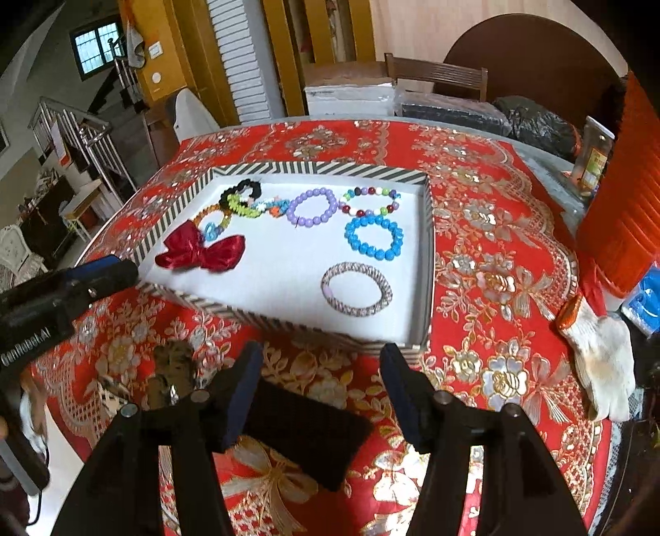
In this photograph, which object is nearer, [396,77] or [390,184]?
[390,184]

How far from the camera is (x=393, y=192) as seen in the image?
0.961ft

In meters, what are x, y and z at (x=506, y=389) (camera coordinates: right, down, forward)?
(0.151, 0.086, 0.148)

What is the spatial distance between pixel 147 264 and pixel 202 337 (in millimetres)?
149

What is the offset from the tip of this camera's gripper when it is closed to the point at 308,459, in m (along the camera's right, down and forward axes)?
(-0.007, 0.075, 0.002)

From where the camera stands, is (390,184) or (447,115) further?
(447,115)

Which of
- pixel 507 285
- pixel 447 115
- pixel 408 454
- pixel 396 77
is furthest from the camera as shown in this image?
pixel 396 77

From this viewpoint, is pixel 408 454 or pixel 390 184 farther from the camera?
pixel 390 184

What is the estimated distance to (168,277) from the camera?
26.8 centimetres

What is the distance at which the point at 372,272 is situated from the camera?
9.06 inches

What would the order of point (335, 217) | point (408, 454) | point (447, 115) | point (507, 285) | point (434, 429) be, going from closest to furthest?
point (434, 429) → point (408, 454) → point (507, 285) → point (335, 217) → point (447, 115)

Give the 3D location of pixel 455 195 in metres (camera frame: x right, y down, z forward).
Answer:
(0.186, -0.118, 0.294)

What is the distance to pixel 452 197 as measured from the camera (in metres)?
0.291

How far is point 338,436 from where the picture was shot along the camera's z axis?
0.453ft

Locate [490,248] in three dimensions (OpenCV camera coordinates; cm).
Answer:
(19.2, -3.8, 23.4)

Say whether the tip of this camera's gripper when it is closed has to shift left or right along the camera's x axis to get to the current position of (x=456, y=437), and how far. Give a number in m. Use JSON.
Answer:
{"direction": "right", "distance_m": 0.038}

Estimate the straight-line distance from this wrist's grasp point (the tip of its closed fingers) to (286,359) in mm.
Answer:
76

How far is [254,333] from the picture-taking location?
21.3 centimetres

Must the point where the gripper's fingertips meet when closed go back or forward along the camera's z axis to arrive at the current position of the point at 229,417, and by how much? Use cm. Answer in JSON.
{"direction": "back", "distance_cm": 5.9}

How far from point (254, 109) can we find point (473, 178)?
1.118m

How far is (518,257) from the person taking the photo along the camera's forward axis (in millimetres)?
220

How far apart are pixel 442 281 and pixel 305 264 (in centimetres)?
13.5

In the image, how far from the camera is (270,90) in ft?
3.126

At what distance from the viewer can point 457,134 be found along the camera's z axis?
41.9 centimetres

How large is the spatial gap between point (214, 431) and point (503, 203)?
0.398m

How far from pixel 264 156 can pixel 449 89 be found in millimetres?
909

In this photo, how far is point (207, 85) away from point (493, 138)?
1.210 meters
